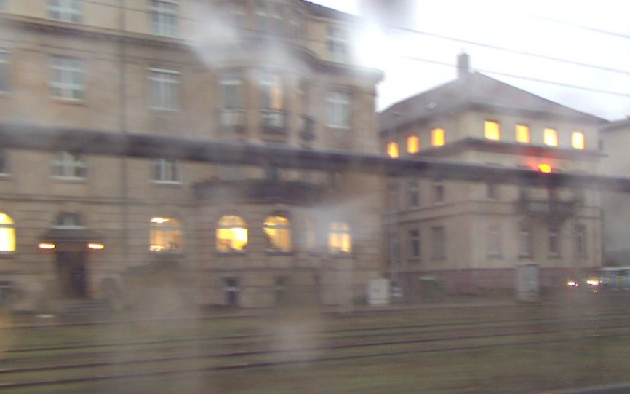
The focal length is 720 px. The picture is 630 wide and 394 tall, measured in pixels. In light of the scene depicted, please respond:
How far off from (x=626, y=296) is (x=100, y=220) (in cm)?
3538

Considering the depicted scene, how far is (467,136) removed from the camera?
48.6m

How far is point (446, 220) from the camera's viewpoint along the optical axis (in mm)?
50218

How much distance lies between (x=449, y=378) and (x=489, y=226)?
44.9m

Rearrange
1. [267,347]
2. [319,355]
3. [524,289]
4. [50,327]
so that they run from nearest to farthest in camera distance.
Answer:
1. [319,355]
2. [267,347]
3. [50,327]
4. [524,289]

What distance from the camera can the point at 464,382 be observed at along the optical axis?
564 cm

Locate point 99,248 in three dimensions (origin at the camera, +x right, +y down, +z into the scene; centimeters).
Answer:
(-1089, 253, 3612)

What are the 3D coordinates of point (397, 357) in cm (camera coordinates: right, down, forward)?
(92, 171, 782)

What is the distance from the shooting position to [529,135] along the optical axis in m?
51.9

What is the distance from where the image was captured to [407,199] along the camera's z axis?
54.7 m

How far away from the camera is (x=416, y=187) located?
53.4 meters

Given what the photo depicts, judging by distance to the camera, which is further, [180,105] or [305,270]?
[305,270]

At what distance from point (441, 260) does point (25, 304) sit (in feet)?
163

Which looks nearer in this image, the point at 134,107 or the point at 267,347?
the point at 134,107

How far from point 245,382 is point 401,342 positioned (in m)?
4.20

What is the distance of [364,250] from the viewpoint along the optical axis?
44.0 m

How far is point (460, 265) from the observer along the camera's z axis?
160ft

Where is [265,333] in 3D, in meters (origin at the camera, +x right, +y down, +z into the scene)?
(-0.85, 2.22, 11.98)

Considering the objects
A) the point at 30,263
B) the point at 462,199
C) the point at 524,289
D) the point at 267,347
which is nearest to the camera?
the point at 30,263

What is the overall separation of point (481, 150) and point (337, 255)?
44.6 ft

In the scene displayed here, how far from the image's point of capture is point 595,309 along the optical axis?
296 cm

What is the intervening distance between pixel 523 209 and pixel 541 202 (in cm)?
299

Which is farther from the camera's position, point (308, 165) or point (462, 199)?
point (462, 199)
